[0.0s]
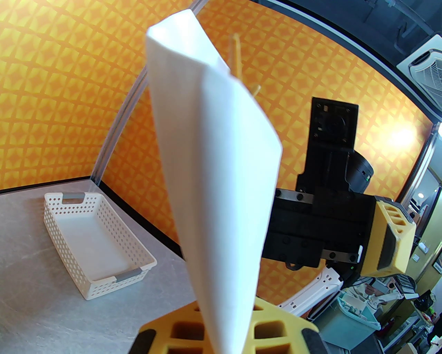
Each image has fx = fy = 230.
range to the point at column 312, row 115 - 171 mm
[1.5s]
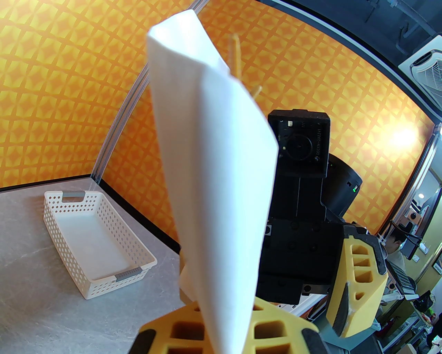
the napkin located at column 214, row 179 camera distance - 39 mm
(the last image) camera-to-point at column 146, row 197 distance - 829 mm
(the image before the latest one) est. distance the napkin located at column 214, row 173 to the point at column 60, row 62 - 658 mm
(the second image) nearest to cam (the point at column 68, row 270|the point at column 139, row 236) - the point at column 68, row 270
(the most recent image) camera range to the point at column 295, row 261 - 161 mm
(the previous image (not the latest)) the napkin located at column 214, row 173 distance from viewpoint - 40 mm
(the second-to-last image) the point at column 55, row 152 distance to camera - 600 mm
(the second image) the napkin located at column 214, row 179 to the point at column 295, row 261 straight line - 147 mm
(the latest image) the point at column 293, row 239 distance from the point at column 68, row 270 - 484 mm
